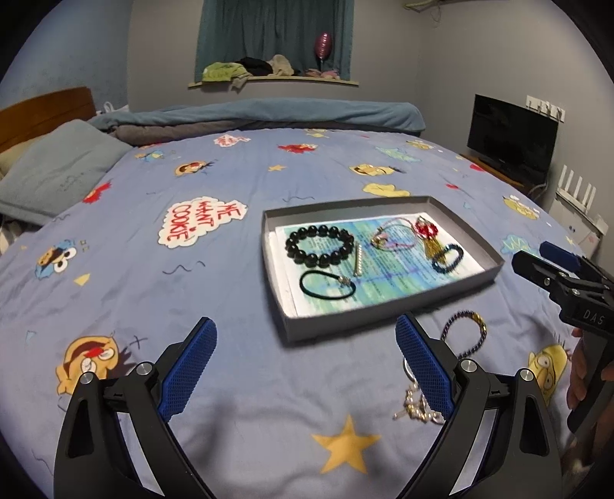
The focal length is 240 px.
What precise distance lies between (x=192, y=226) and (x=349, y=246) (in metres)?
0.246

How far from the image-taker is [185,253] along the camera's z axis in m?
0.295

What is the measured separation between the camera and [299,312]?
22.8cm

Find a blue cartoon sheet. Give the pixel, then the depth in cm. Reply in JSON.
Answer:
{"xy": [192, 269], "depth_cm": 27.4}

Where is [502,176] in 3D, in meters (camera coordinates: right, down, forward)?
(1.196, -0.474, 1.026)

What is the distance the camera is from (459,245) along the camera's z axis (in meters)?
0.318

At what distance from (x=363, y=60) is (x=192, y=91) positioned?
5.480 feet

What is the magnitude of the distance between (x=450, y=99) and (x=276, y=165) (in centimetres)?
198.3

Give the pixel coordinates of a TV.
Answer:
(512, 134)

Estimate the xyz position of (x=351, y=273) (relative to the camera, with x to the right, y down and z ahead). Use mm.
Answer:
(52, 23, 274)

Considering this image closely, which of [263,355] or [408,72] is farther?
[408,72]

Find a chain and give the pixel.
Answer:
[416, 409]

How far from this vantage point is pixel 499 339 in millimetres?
182

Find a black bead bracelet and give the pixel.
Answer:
(319,246)

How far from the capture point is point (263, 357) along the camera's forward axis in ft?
0.625

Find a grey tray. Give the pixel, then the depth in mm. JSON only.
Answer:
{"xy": [388, 311], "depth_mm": 207}

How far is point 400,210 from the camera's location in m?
0.381

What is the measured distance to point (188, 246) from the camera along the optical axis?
307 mm

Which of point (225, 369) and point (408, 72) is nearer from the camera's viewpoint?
point (225, 369)

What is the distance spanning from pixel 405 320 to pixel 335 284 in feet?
0.515

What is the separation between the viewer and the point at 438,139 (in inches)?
70.81

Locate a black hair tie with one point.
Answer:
(326,284)

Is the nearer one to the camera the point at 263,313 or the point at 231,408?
the point at 231,408
